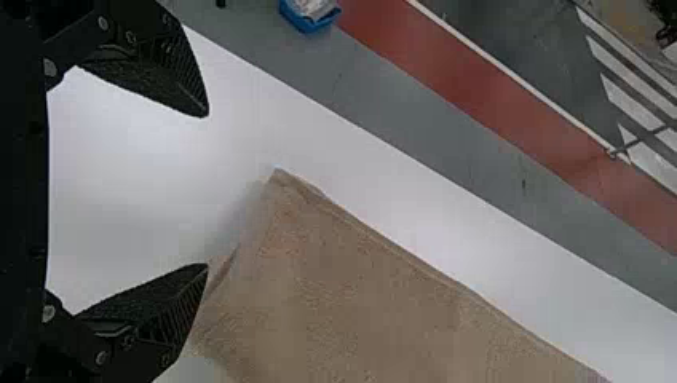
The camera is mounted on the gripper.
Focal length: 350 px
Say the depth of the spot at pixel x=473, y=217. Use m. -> 0.41 m
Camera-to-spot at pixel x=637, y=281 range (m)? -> 2.09 m
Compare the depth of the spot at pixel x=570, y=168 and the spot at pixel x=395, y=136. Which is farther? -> the spot at pixel x=570, y=168
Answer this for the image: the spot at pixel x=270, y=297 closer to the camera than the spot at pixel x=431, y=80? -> yes
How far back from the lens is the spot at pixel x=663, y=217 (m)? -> 2.75 m
